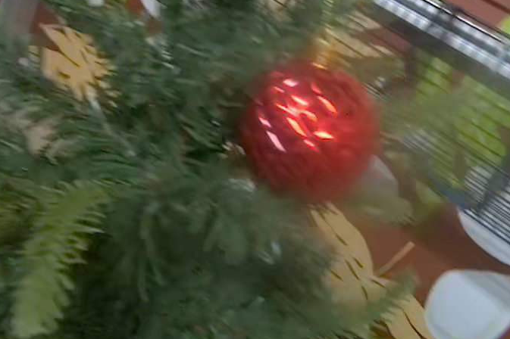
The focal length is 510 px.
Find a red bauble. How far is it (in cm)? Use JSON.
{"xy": [306, 132], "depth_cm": 18.4}
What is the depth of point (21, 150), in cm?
22.9
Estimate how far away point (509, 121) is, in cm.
51.6
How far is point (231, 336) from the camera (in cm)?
20.8
